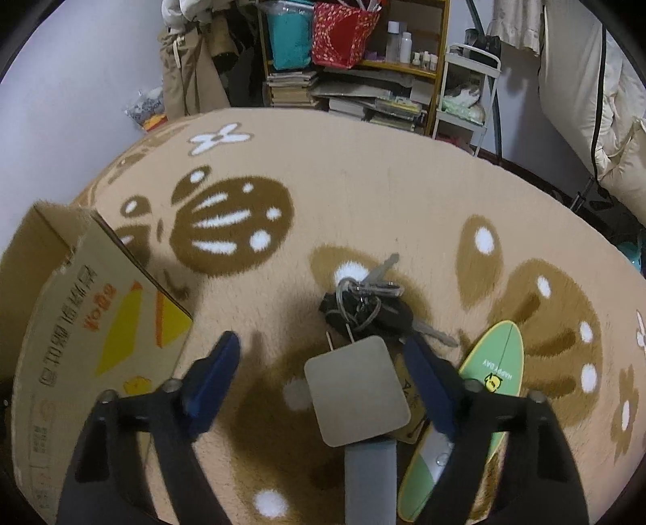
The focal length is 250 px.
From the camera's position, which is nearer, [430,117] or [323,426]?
[323,426]

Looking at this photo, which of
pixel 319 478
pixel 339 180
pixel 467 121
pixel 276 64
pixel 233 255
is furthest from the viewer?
pixel 276 64

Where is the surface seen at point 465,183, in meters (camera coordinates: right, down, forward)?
(0.161, -0.094, 0.233)

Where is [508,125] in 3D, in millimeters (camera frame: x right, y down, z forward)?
(876, -669, 771)

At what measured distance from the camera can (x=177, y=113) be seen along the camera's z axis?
2.631ft

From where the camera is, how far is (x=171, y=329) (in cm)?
13.3

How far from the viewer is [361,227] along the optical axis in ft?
0.64

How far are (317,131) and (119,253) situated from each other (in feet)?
0.93

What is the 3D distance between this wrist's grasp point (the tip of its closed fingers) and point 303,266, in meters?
0.06

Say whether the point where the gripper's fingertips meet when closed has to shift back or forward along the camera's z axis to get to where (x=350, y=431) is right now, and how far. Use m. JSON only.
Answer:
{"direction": "back", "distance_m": 0.028}

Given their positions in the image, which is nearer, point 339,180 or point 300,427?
point 300,427

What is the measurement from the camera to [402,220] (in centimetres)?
20.1

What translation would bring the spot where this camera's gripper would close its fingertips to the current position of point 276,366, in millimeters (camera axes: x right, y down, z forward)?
(-28, 23, 12)

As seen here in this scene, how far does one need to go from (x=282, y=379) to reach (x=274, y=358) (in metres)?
0.01

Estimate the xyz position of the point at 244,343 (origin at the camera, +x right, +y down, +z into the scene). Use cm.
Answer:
(-4.9, 4.8, 14.8)

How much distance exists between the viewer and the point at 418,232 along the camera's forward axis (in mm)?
193

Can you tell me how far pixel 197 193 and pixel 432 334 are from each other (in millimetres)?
244

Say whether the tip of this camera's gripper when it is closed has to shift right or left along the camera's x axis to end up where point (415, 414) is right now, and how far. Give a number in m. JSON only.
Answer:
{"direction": "right", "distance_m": 0.052}

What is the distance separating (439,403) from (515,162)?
1.38 meters

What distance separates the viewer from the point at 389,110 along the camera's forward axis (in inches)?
31.43

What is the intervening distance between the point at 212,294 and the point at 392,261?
0.13 meters

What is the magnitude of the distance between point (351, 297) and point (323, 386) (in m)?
0.06

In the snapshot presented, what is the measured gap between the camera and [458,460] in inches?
1.58

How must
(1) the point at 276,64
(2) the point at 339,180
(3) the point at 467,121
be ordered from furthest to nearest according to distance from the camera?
(1) the point at 276,64 → (3) the point at 467,121 → (2) the point at 339,180

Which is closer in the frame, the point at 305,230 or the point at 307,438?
the point at 307,438

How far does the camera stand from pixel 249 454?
0.366ft

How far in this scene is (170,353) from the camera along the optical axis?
0.434 ft
